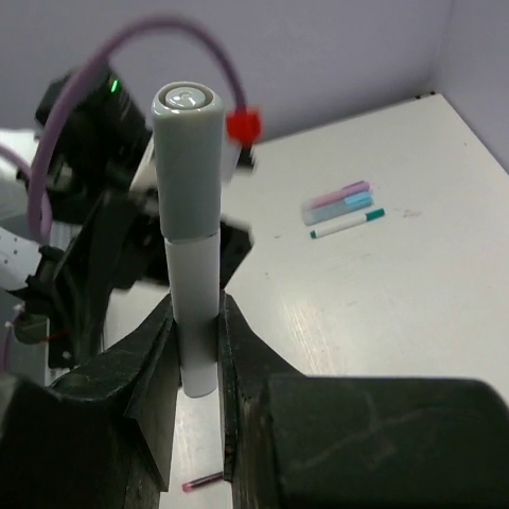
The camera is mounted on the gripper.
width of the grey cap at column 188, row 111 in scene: 12 millimeters
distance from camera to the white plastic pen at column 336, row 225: 686 millimeters
